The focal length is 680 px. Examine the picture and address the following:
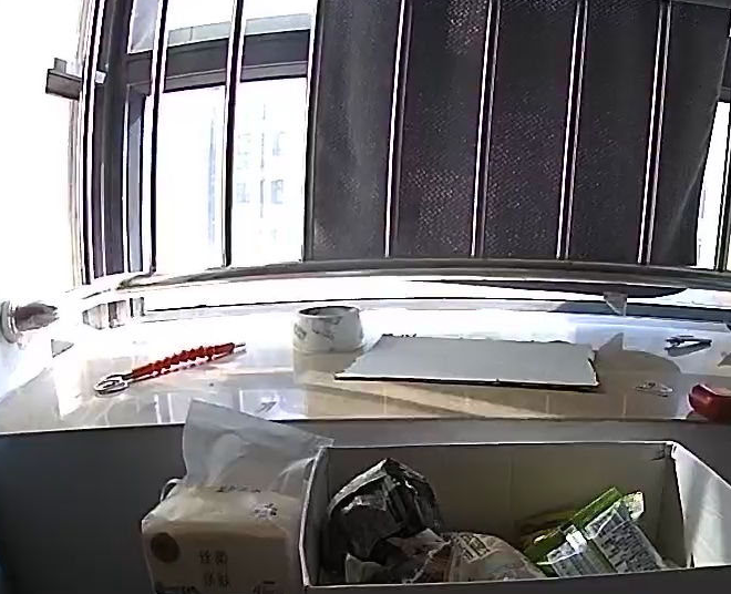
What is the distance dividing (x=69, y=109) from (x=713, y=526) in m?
1.014

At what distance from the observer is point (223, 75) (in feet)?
3.401

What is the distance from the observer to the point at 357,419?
59.1cm

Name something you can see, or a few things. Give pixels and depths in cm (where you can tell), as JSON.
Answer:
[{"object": "pale stone sill", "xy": [464, 395], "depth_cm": 64.9}, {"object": "barred window", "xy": [464, 106]}]

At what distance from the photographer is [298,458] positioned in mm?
552

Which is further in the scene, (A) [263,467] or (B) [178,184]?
(B) [178,184]

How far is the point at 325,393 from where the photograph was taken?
2.205 ft

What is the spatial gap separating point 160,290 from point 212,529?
62.7 cm

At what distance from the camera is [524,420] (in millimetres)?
574

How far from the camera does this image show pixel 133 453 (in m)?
0.607

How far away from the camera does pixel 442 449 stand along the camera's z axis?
0.510m

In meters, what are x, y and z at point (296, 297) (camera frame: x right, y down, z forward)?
(-0.106, -0.002, 1.048)

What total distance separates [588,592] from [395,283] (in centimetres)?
74.7

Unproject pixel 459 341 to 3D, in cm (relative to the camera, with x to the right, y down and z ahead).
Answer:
(11.9, 5.7, 86.1)

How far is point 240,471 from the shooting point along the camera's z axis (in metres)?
0.547

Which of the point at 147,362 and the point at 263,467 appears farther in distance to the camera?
the point at 147,362

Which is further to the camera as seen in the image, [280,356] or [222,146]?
[222,146]

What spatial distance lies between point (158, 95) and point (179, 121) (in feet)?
0.193
